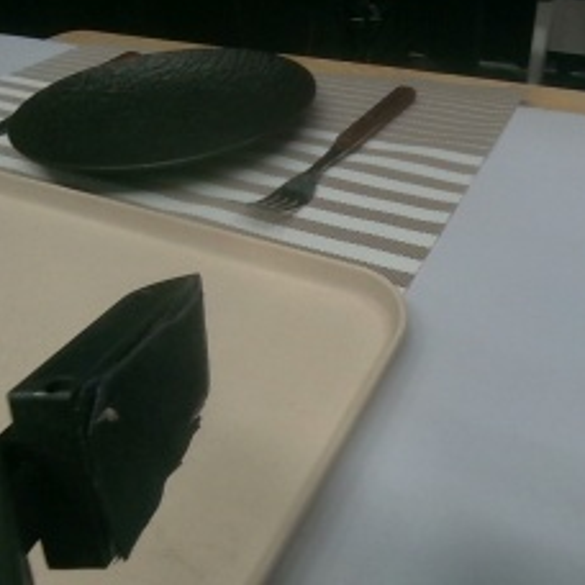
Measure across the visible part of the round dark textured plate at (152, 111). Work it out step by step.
Physical span ≈ 20.4 cm
Edge pixels: (8, 129), (313, 91)
Span in pixels = √((313 - 8)² + (129 - 91)²) = 307 px
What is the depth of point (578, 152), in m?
0.36
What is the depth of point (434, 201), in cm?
32.1
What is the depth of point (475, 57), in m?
1.70
